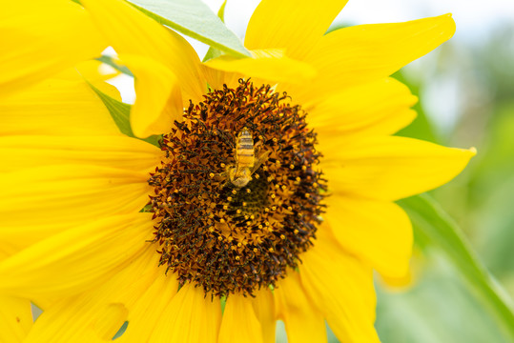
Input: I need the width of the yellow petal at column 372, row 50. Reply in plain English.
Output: The yellow petal at column 372, row 50: about 0.013 m.
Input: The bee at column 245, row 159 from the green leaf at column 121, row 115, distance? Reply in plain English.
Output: It comes to 0.030 m.
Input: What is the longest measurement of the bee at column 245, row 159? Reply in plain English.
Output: About 0.013 m, I think.
